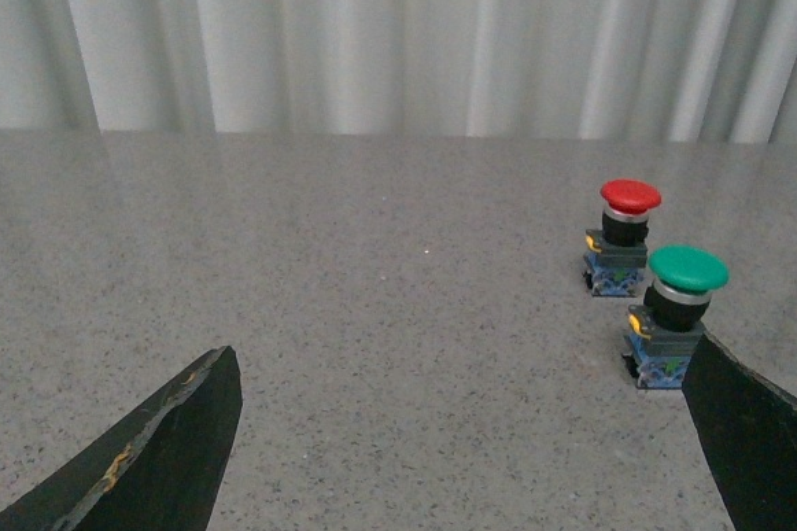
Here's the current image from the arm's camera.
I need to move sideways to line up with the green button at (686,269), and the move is 13.5 cm right.
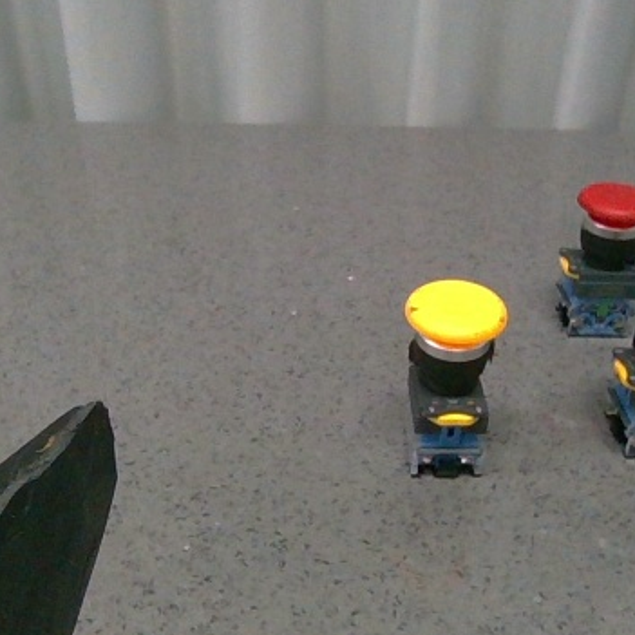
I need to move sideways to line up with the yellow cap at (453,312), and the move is 3.8 cm right.
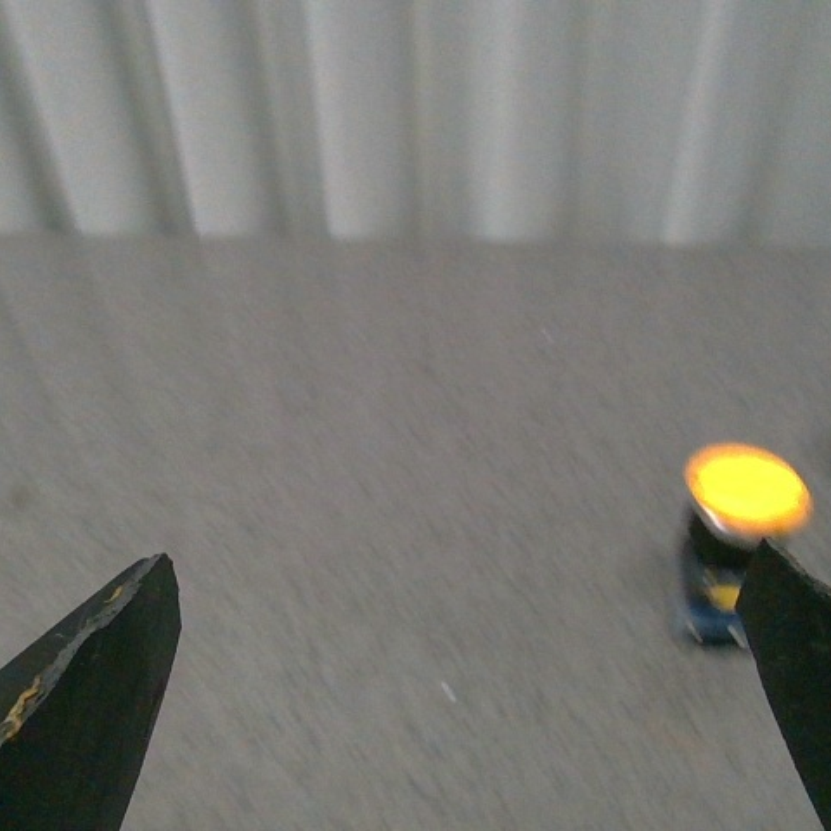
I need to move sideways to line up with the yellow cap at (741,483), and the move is 11.8 cm right.
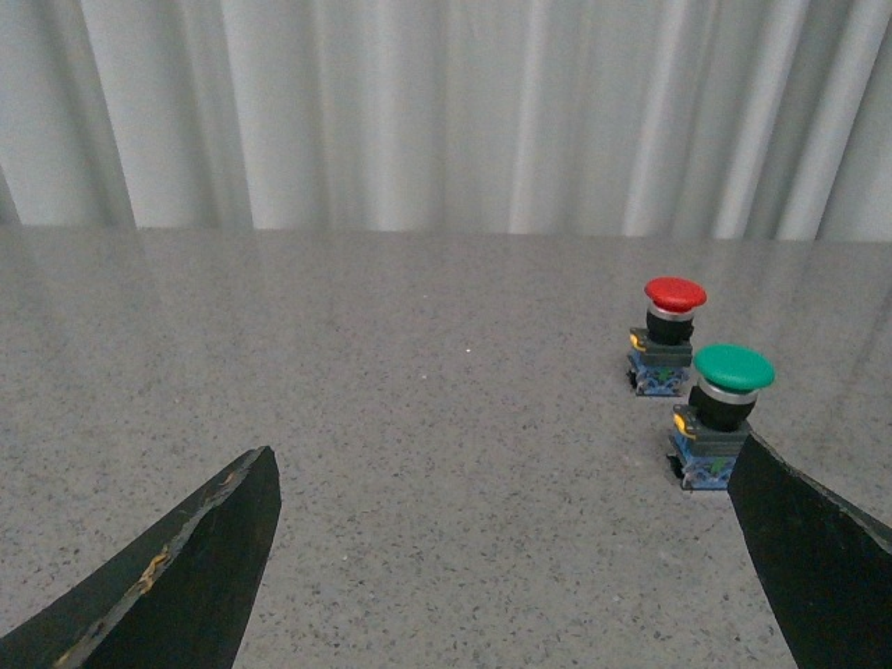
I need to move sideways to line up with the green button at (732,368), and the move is 13.5 cm right.
